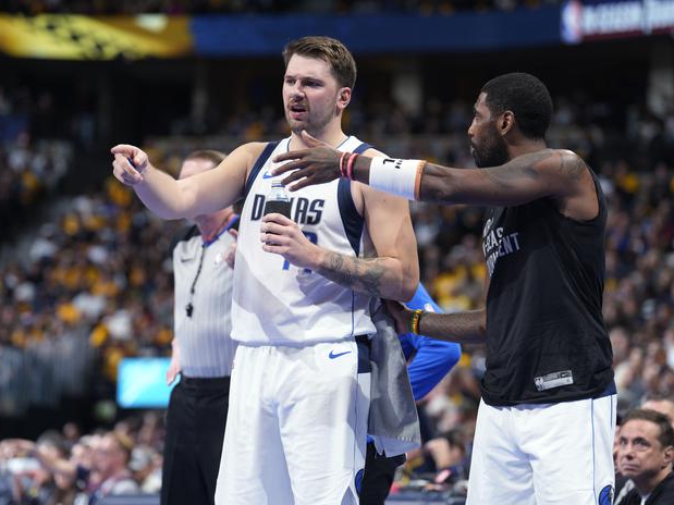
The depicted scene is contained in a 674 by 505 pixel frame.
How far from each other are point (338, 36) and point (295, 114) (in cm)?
4695

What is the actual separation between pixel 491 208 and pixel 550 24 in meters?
43.0

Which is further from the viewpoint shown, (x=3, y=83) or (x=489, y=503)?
(x=3, y=83)

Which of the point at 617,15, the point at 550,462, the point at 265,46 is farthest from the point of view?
the point at 265,46

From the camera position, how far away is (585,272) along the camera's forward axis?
29.0ft

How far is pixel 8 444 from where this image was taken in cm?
2017

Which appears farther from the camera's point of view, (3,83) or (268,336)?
(3,83)

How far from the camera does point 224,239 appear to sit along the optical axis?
12.2 metres

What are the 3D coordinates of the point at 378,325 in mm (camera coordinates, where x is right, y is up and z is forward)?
(177, -314, 9617)

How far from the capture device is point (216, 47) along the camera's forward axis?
58.2m

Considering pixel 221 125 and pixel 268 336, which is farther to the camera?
pixel 221 125

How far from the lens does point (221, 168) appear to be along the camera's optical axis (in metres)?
9.84

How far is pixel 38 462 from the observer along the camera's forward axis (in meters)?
20.4

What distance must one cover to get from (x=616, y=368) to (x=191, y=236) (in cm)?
1338

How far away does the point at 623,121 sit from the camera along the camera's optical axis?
5415cm

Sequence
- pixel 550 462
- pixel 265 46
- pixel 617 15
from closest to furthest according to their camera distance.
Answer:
pixel 550 462 < pixel 617 15 < pixel 265 46

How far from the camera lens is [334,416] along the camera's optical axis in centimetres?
894

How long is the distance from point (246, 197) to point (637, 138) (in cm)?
3765

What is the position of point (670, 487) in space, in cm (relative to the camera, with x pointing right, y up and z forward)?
(166, -117, 1123)

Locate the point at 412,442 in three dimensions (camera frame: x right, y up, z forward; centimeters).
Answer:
(31, -79, 938)

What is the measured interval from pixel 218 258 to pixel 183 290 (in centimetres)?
29

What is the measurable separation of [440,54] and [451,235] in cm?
1717

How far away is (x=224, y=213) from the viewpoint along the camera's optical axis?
12367 mm
